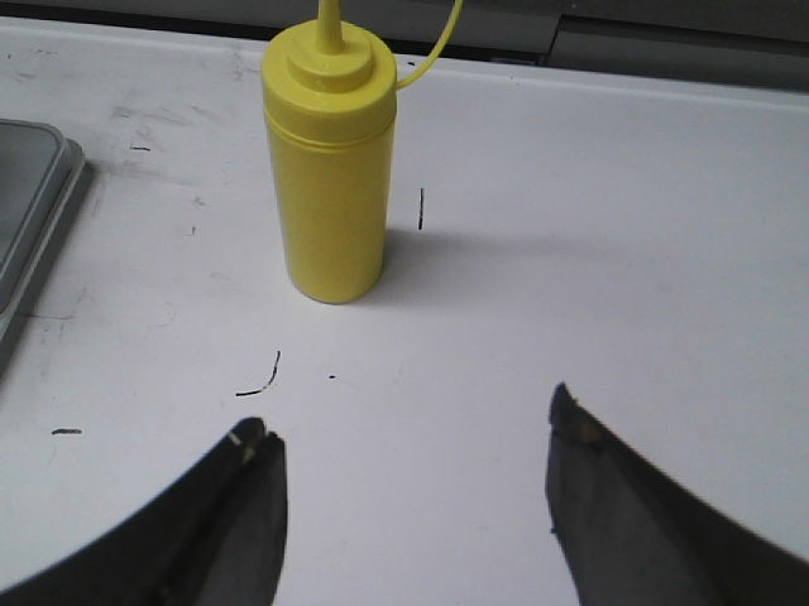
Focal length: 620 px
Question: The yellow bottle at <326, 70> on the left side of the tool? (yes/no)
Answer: Yes.

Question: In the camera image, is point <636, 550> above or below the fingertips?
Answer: Below.

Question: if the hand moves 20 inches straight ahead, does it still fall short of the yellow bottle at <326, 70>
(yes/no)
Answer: No.

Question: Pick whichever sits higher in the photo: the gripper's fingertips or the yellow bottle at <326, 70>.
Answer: The yellow bottle at <326, 70>.

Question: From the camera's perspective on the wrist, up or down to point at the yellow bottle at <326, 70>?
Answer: up

